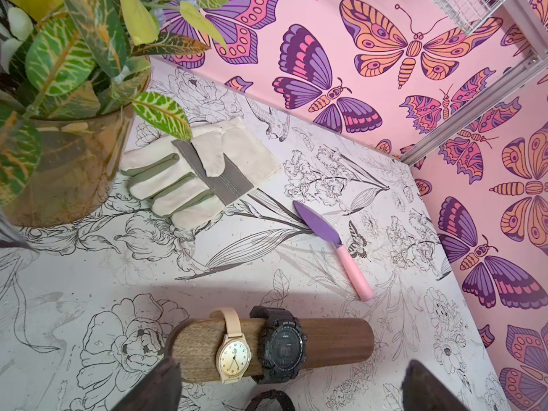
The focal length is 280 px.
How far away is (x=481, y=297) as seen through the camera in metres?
0.70

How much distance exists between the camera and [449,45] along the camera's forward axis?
623 mm

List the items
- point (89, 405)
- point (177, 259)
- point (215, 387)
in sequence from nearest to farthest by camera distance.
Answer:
point (89, 405)
point (215, 387)
point (177, 259)

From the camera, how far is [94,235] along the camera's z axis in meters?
0.33

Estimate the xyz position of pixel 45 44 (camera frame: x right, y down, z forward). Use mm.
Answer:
(-125, -83, 168)

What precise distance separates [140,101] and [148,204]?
21.2cm

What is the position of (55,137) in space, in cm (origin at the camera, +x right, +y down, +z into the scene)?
(-15.5, -4.5, 21.5)

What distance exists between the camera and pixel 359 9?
1.760 ft

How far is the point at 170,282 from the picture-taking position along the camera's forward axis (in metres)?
0.35

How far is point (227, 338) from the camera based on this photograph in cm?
25.7

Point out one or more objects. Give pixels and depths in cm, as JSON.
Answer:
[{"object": "black digital watch", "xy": [282, 352], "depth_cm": 27.3}, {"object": "cream watch", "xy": [234, 356], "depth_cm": 25.6}]

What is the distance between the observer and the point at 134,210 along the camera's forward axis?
1.215 ft

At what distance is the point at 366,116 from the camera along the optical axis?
76.1cm

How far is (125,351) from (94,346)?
0.091 ft

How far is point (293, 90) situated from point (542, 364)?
2.638 ft

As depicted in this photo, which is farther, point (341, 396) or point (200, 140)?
point (200, 140)

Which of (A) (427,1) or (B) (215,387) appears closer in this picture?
(B) (215,387)

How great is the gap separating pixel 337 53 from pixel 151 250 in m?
0.52
